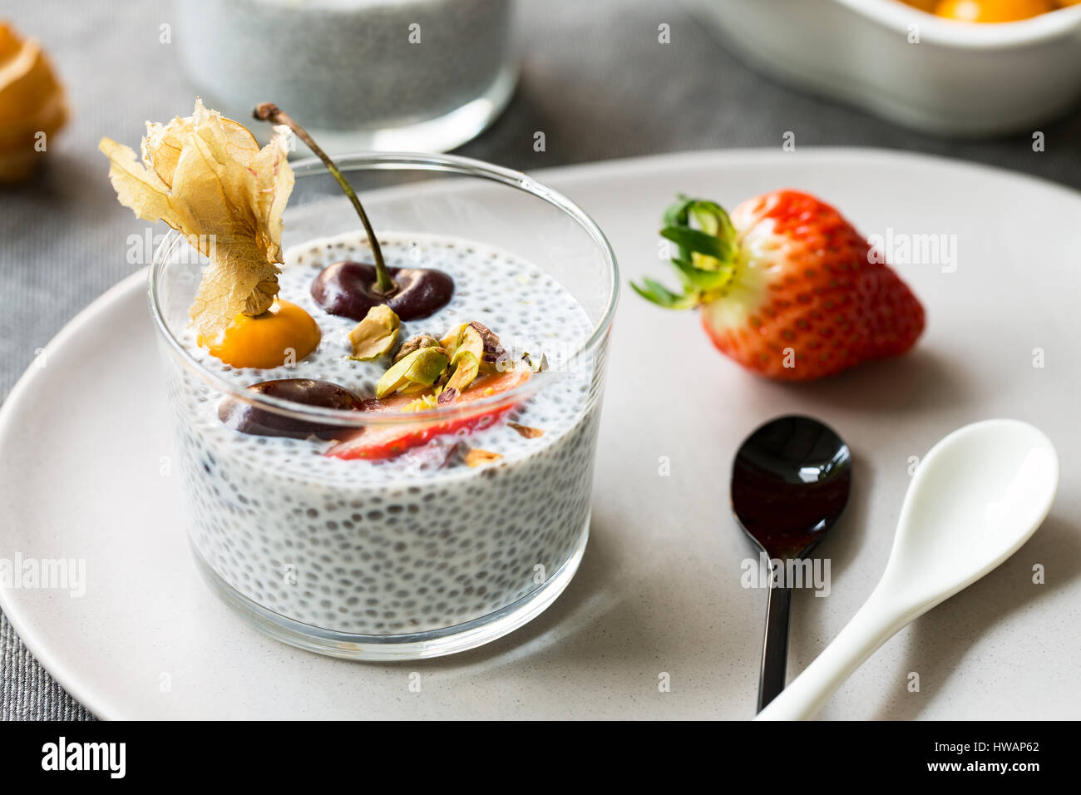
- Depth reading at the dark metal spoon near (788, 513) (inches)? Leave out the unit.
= 12.8
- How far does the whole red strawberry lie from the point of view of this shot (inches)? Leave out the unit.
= 13.8
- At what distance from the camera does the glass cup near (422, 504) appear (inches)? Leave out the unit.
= 10.9
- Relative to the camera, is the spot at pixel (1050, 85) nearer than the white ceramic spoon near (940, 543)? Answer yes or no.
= No.
